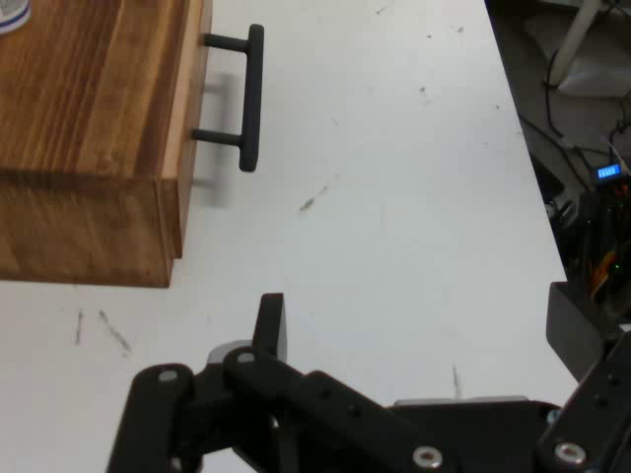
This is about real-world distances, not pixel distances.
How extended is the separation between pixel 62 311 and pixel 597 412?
16.26 inches

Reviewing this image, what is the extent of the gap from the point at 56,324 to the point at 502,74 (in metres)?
0.55

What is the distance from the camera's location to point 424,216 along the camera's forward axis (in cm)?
55.7

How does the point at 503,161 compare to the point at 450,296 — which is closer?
the point at 450,296

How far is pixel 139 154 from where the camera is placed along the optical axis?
0.39 m

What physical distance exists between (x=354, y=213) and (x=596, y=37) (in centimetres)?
177.1

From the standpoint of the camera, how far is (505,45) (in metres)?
1.96

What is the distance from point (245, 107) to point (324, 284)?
0.555 feet

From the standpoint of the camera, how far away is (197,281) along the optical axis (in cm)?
47.7

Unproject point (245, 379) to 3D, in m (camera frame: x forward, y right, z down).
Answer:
(0.126, -0.015, 0.030)

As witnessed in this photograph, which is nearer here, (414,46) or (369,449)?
(369,449)

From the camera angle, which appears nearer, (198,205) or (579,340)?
(579,340)

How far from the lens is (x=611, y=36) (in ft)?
6.47

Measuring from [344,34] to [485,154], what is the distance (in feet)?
0.73

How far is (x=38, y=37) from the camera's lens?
0.43 m

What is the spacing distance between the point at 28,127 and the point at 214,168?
187 mm

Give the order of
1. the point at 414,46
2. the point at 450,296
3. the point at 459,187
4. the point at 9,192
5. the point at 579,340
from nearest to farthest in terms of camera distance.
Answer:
the point at 579,340, the point at 9,192, the point at 450,296, the point at 459,187, the point at 414,46

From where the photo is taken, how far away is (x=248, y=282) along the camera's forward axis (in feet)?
1.59

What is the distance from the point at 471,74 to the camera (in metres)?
0.70

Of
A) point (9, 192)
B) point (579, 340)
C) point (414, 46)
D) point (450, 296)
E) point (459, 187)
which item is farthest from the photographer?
point (414, 46)

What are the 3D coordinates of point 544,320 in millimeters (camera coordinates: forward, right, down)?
(507, 193, 72)

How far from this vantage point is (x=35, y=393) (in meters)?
0.41

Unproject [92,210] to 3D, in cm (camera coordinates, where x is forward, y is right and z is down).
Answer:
(39.7, -14.8, -1.7)
